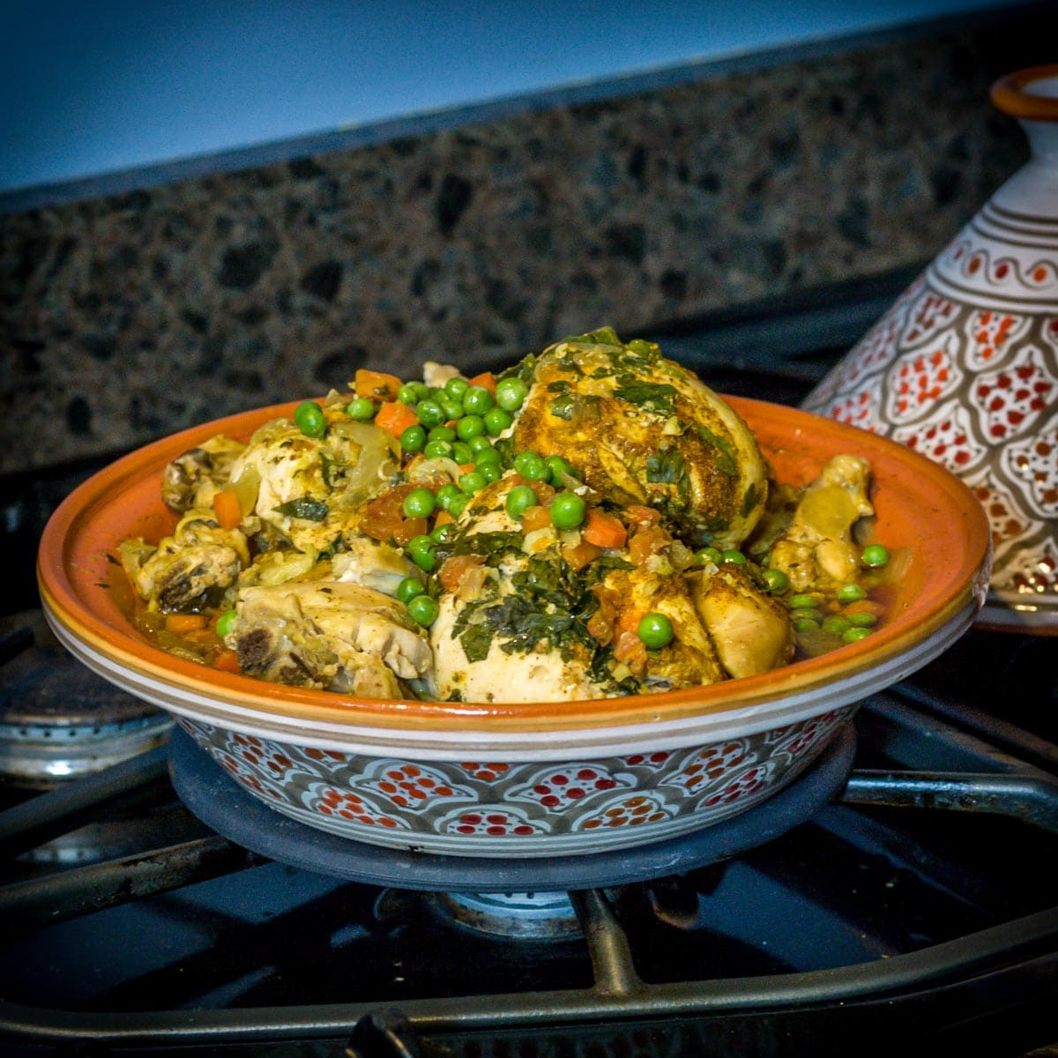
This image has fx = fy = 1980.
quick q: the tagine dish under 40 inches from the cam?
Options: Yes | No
Yes
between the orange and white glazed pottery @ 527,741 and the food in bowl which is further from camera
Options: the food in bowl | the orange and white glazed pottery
the food in bowl
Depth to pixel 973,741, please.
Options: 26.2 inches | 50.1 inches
26.2 inches
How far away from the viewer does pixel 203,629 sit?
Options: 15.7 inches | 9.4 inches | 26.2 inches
26.2 inches
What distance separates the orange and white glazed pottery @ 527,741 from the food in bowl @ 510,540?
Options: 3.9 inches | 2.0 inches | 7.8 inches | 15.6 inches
3.9 inches
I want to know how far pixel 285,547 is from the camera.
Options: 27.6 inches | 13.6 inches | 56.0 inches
27.6 inches
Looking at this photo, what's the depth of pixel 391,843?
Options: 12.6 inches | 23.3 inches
23.3 inches
